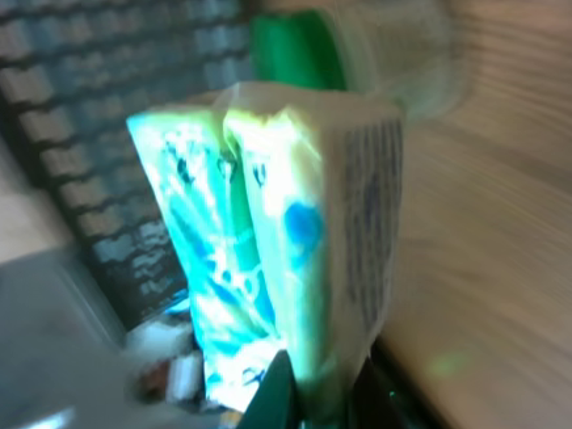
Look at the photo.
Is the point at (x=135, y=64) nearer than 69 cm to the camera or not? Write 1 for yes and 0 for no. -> 1
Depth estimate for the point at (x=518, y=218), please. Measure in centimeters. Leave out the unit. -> 20.4
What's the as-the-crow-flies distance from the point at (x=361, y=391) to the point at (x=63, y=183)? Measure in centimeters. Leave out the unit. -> 40.6
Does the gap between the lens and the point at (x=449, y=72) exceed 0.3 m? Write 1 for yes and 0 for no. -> 0
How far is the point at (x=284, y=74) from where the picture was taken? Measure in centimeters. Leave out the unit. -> 20.6
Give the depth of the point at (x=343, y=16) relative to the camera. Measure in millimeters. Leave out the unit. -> 185
